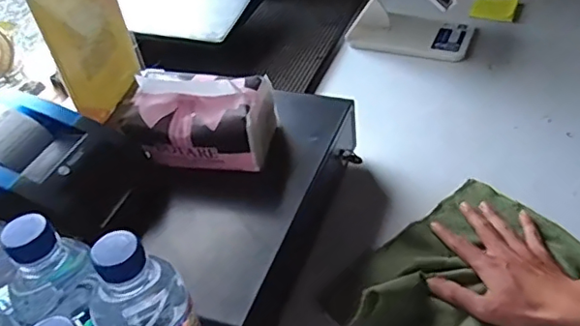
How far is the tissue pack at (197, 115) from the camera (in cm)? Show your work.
Opposite edges: (118, 118), (277, 127)
True span ≈ 17.0 cm
Apparent span = √((277 - 118)² + (127 - 118)²) = 159 px
Focal length ≈ 560 px
Distance from the camera = focal length × true span / apparent span = 560 × 17.0 / 159 = 59.9 cm
